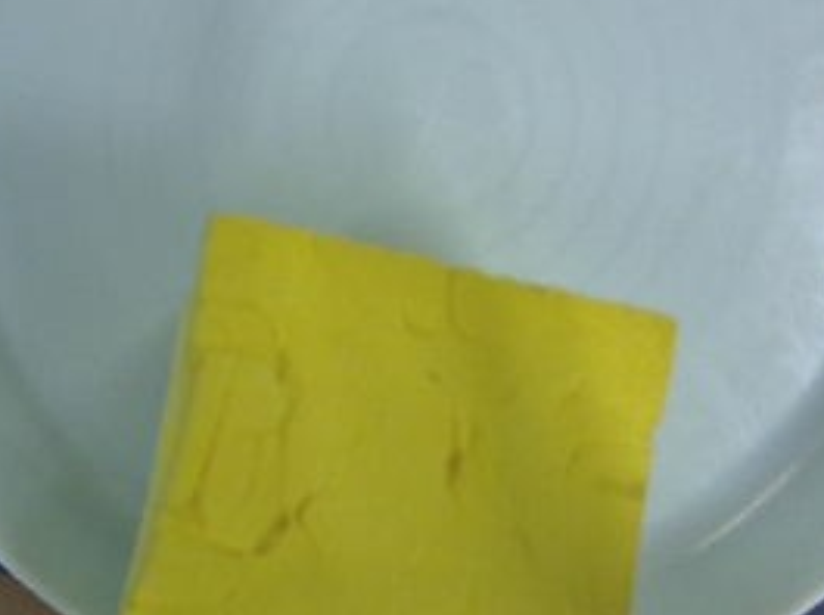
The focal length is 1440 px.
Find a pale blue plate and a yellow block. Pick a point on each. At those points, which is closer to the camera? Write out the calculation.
Pale blue plate: at (439, 69), depth ≈ 22.4 cm
Yellow block: at (387, 520), depth ≈ 16.6 cm
Comparison: 16.6 < 22.4
Closer: yellow block
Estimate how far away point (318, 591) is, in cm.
16.5
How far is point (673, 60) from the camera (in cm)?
22.4
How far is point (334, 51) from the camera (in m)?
0.224
